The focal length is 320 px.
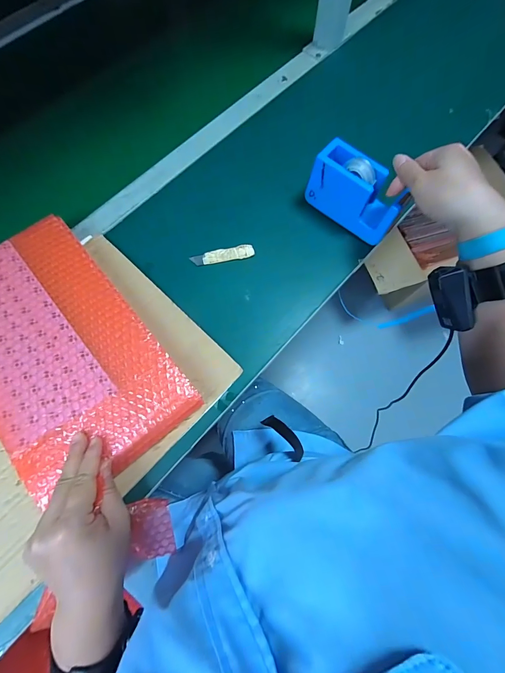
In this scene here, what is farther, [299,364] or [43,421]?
[299,364]

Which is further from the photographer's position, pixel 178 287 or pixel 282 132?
pixel 282 132

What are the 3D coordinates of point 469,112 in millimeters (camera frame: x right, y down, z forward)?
(370, -382, 540)

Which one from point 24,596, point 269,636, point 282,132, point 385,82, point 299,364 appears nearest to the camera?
point 269,636

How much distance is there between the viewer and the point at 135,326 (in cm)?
37.8

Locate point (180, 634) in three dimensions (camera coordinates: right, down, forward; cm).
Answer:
(-4.8, 20.0, 21.3)

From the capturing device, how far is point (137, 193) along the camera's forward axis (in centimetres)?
47.9

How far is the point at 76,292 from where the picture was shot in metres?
0.388

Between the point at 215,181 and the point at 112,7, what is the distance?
1.807ft

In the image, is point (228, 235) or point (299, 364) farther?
point (299, 364)

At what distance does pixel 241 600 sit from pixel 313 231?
1.428 ft

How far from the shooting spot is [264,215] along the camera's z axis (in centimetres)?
48.3

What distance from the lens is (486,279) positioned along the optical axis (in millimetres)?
319

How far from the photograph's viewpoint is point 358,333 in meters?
1.185

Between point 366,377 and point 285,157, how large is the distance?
86.8 cm

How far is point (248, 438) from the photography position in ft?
1.914

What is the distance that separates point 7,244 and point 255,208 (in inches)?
13.40

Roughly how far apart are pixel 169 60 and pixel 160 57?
0.067 ft

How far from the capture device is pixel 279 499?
0.836 feet

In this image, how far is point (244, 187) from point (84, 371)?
353 millimetres

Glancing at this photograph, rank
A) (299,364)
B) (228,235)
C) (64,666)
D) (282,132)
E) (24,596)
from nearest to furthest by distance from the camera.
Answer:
(64,666) < (24,596) < (228,235) < (282,132) < (299,364)

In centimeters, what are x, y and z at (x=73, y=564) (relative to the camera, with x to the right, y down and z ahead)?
(-15.2, 19.4, 26.9)

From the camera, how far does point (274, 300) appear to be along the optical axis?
1.423 feet
